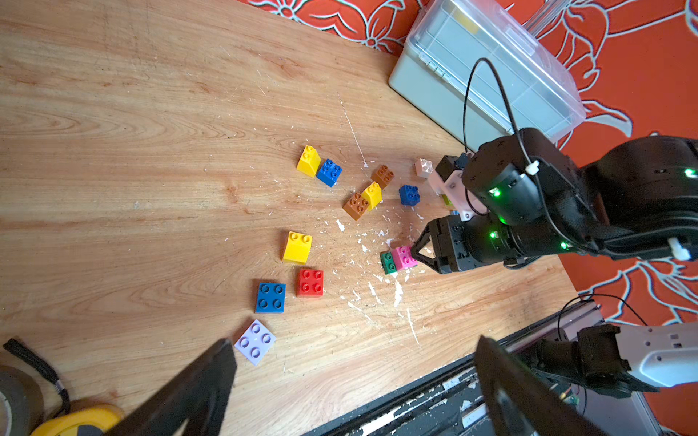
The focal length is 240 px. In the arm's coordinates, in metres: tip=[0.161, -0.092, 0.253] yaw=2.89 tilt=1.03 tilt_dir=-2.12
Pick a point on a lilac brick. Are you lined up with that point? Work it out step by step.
Lilac brick: at (258, 339)
Spot straight below the gripper: (267, 350)
Offset right in the image ≈ -0.011 m
Offset up in the image ≈ 0.011 m
Image right, in the arm's axes = (cos(yaw), sin(yaw)) = (cos(2.89), sin(2.89)) = (-0.969, 0.249)
Image up, in the arm's axes = (-sin(yaw), cos(yaw)) = (-0.249, -0.969)
Move = offset right × image right + offset up × image up = -0.011 × (-0.969, 0.249) + 0.011 × (-0.249, -0.969) = (0.008, -0.013) m
Target = tip + move = (0.161, -0.092) + (0.008, -0.013) = (0.169, -0.105) m
Length of the move = √(0.008² + (-0.013)²) = 0.015 m
Lined up (within 0.02 m)? 0.015 < 0.02, so yes
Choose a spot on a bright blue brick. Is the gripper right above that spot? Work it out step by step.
Bright blue brick: at (272, 291)
Spot straight below the gripper: (267, 350)
Offset right in the image ≈ -0.003 m
Offset up in the image ≈ 0.060 m
Image right, in the arm's axes = (cos(yaw), sin(yaw)) = (cos(2.89), sin(2.89)) = (-0.969, 0.249)
Image up, in the arm's axes = (-sin(yaw), cos(yaw)) = (-0.249, -0.969)
Move = offset right × image right + offset up × image up = -0.003 × (-0.969, 0.249) + 0.060 × (-0.249, -0.969) = (-0.012, -0.059) m
Target = tip + move = (0.161, -0.092) + (-0.012, -0.059) = (0.149, -0.151) m
Length of the move = √((-0.012)² + (-0.059)²) = 0.060 m
Lined up (within 0.02 m)? 0.060 ≥ 0.02, so no
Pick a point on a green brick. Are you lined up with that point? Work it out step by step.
Green brick: at (386, 258)
Spot straight below the gripper: (267, 350)
Offset right in the image ≈ 0.169 m
Offset up in the image ≈ 0.124 m
Image right, in the arm's axes = (cos(yaw), sin(yaw)) = (cos(2.89), sin(2.89)) = (-0.969, 0.249)
Image up, in the arm's axes = (-sin(yaw), cos(yaw)) = (-0.249, -0.969)
Move = offset right × image right + offset up × image up = 0.169 × (-0.969, 0.249) + 0.124 × (-0.249, -0.969) = (-0.195, -0.078) m
Target = tip + move = (0.161, -0.092) + (-0.195, -0.078) = (-0.034, -0.170) m
Length of the move = √((-0.195)² + (-0.078)²) = 0.210 m
Lined up (within 0.02 m)? 0.210 ≥ 0.02, so no
